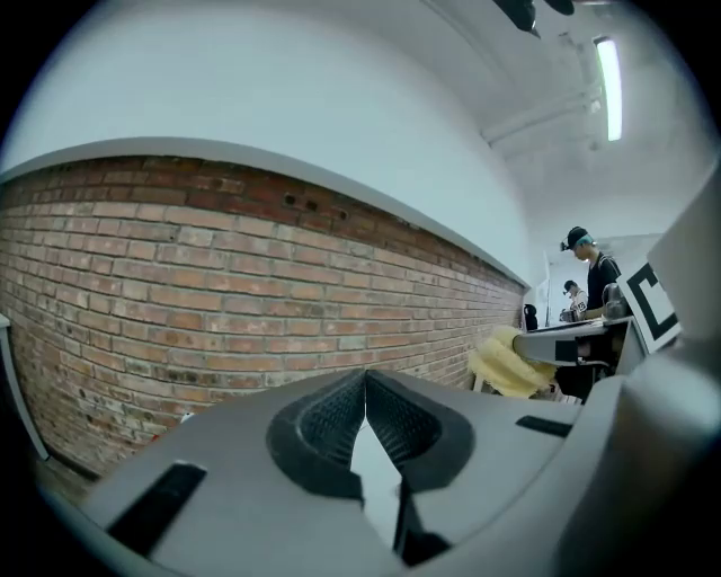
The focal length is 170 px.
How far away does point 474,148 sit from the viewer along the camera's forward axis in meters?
1.003

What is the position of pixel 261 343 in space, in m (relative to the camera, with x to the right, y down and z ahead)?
(-0.301, 0.170, 0.452)

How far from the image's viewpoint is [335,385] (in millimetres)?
86

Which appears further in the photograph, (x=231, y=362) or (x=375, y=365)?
(x=375, y=365)

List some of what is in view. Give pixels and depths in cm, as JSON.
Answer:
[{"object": "sponge", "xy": [505, 363], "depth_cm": 15.4}]

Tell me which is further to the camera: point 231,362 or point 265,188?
point 265,188

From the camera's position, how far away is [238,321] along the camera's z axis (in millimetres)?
420

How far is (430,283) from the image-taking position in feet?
2.745

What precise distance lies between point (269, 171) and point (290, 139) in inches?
5.77

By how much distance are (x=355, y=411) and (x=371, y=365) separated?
0.604 metres

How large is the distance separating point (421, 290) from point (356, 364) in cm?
45.7

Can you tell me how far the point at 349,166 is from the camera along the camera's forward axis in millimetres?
451

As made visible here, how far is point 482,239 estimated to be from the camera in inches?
36.00

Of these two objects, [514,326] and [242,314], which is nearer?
[242,314]

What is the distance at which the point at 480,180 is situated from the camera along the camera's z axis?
0.975 m

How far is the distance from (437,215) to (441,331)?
0.610 m

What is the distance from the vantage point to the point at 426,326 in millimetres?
817

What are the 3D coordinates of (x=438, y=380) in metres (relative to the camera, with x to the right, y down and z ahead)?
(0.451, 0.559, 0.886)
